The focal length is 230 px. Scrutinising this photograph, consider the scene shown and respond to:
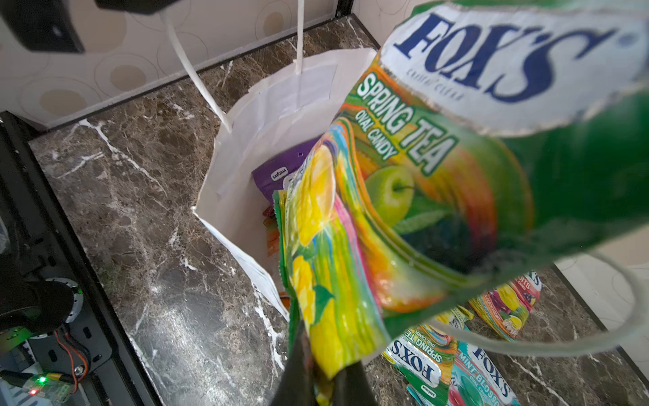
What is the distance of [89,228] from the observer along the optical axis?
353mm

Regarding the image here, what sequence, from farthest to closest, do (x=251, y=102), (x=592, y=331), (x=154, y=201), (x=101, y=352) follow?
1. (x=592, y=331)
2. (x=154, y=201)
3. (x=101, y=352)
4. (x=251, y=102)

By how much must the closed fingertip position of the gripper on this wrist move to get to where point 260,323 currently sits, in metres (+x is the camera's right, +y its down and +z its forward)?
(-0.100, 0.133, 0.268)

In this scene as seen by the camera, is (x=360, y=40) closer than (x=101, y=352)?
No

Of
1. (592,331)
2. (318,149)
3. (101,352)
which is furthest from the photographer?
(592,331)

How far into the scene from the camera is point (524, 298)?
0.426 meters

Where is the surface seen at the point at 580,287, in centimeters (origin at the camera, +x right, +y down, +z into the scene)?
(58.2, 18.3, 51.5)

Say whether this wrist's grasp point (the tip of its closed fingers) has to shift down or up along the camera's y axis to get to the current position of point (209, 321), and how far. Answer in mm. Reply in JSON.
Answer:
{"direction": "down", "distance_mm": 124}

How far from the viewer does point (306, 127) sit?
0.259 meters

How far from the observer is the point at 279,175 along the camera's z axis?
0.270 meters

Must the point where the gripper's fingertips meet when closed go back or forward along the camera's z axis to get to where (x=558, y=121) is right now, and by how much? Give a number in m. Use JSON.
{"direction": "back", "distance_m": 0.042}

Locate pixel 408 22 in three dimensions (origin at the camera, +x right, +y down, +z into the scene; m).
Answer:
(0.038, -0.075, 0.103)

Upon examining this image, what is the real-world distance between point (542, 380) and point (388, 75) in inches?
24.64

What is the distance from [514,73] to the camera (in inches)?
2.49

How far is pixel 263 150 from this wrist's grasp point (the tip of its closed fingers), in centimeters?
18.9

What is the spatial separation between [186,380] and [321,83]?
1.347ft

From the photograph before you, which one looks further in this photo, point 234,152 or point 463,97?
point 234,152

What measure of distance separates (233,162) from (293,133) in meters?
0.094

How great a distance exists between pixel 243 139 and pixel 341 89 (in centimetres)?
11.0

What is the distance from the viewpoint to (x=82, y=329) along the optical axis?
0.309 m

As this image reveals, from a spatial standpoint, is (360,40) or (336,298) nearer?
(336,298)

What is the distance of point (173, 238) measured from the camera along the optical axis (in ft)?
1.219

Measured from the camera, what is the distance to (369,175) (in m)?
0.079

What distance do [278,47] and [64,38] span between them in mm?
534

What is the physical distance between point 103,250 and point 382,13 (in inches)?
29.06

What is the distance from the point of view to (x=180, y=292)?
35.3cm

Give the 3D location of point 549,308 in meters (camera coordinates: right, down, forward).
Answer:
(0.470, 0.211, 0.474)
